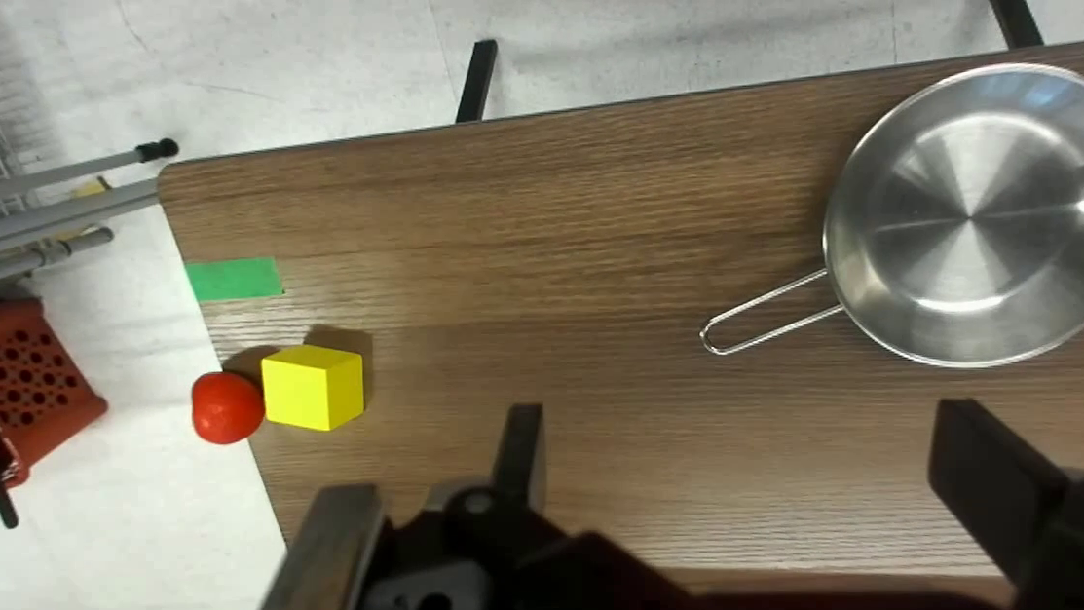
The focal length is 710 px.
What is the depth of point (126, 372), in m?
1.334
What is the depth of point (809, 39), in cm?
95.2
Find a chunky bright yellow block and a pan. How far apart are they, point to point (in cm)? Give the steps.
Chunky bright yellow block: pixel (313, 376), depth ~ 39.7 cm
Pan: pixel (991, 210), depth ~ 33.5 cm
Offset across the image ~ 35.3 cm
Depth offset = 39.7 - 33.5 = 6.2 cm
Total distance = sqrt(offset across the image**2 + depth offset**2) = sqrt(35.3**2 + 6.2**2) = 35.8 cm
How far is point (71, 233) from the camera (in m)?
1.152
